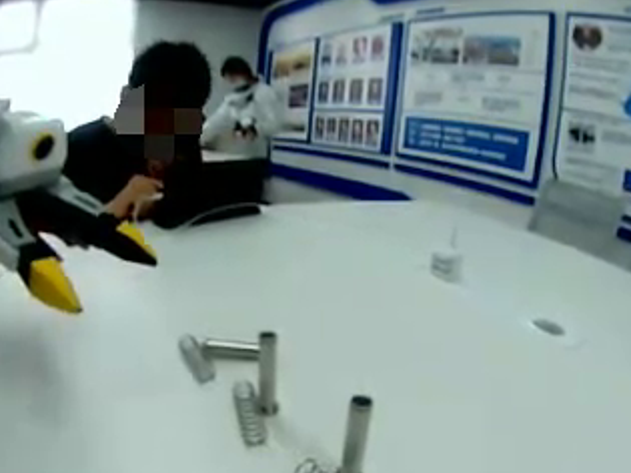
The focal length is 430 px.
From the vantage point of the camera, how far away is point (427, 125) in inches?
110.11

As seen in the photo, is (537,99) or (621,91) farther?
(537,99)

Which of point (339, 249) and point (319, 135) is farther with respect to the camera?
point (319, 135)

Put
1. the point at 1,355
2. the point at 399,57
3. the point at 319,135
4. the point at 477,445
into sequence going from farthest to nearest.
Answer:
the point at 319,135 → the point at 399,57 → the point at 1,355 → the point at 477,445

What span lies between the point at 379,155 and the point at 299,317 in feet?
9.761

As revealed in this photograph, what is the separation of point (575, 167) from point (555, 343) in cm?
194.2

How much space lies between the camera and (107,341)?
0.336 metres

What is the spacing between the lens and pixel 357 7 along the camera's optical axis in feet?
10.848

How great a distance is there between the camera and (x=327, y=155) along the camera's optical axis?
3.845m

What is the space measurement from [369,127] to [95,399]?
326.6cm

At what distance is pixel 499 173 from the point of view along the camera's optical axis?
2348 mm

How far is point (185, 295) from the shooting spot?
1.474ft

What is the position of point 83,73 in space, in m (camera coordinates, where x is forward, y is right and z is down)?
(3.858, -2.472, -1.898)

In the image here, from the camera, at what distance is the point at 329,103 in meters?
3.747

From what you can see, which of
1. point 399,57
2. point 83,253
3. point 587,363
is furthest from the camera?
point 399,57

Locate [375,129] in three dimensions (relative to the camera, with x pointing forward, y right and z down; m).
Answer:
(3.261, 0.464, -0.863)

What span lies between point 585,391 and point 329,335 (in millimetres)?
247

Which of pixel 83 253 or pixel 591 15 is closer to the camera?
pixel 83 253

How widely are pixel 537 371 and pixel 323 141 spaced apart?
3.673 m

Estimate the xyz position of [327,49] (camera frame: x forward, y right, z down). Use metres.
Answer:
(3.709, 0.100, -1.784)

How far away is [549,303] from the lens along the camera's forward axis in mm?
517

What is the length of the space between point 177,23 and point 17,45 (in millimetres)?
1847

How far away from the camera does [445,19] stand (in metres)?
2.532
